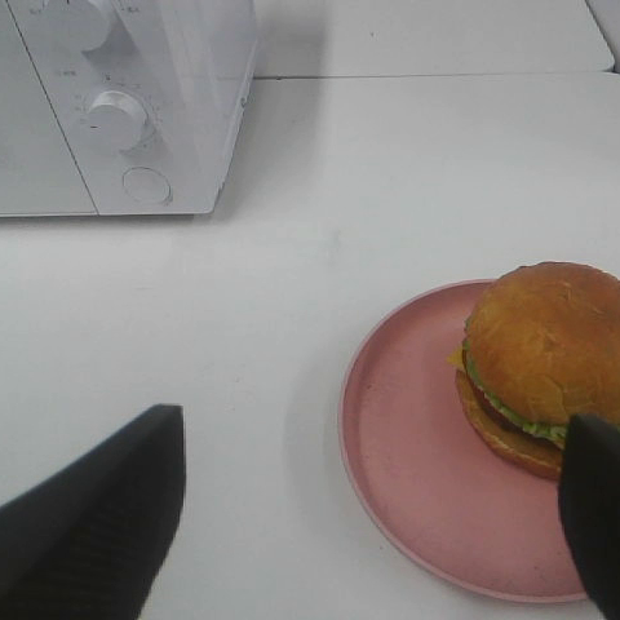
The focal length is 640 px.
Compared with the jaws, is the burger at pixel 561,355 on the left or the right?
right
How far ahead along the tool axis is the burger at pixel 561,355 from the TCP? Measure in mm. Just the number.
185
